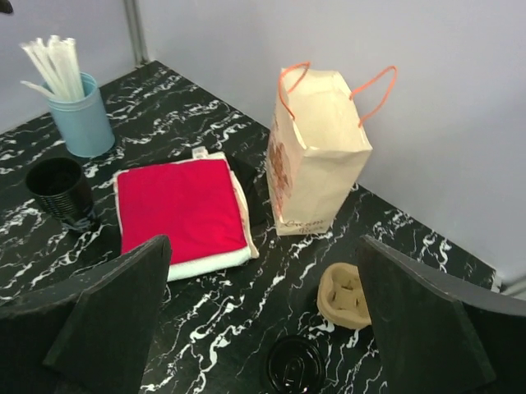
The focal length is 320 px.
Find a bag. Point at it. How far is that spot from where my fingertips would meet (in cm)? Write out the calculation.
Where the fingertips would meet: at (262, 242), depth: about 14.9 cm
Bag: at (318, 151), depth: about 49.2 cm
Forward = object depth - fingertip depth = 49.2 - 14.9 = 34.3 cm
Right of the fingertips: about 8.1 cm
Down from the fingertips: about -9.4 cm
Total distance = sqrt(forward^2 + right^2 + down^2) = sqrt(34.3^2 + 8.1^2 + (-9.4)^2) = 36.5 cm
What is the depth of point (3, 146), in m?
0.73
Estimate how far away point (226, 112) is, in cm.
91.4
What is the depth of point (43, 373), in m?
0.07
